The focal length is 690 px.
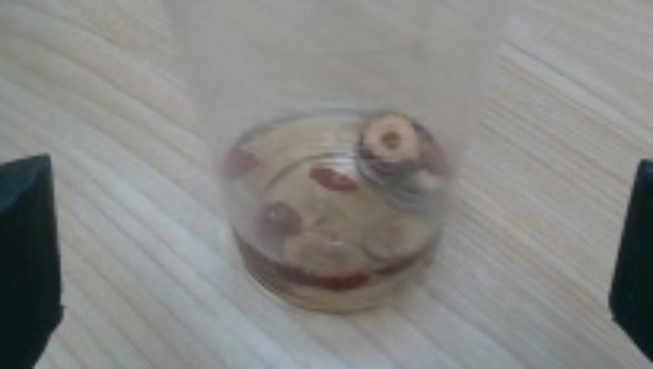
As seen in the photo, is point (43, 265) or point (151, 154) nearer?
point (43, 265)

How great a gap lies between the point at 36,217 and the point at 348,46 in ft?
0.160

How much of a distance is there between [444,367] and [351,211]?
0.136 feet

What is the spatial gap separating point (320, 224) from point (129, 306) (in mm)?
52

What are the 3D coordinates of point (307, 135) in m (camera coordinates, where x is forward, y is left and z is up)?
(0.114, 0.003, 0.008)

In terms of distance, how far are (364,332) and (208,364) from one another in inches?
1.34

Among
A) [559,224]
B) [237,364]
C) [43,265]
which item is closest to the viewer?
[43,265]

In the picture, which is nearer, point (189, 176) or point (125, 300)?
point (125, 300)

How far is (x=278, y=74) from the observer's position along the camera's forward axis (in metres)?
0.104

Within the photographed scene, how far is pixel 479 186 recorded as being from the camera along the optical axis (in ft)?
0.589

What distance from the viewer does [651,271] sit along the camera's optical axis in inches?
3.55

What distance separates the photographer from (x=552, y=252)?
0.166 meters

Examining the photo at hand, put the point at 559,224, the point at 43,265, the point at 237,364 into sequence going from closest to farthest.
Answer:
the point at 43,265 < the point at 237,364 < the point at 559,224

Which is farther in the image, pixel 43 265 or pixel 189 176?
pixel 189 176

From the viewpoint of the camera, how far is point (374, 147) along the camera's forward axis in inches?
4.69

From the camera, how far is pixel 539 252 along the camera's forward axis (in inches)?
6.55

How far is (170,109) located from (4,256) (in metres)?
0.124

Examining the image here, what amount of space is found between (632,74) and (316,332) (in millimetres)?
125

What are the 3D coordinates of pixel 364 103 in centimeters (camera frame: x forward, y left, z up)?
(11.0, -0.6, 1.3)

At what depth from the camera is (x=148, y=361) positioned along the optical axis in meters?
0.145

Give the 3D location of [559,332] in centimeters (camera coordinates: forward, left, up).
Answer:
(15.3, -4.9, -3.1)

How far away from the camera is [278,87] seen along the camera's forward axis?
0.106m

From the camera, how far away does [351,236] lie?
0.136 m
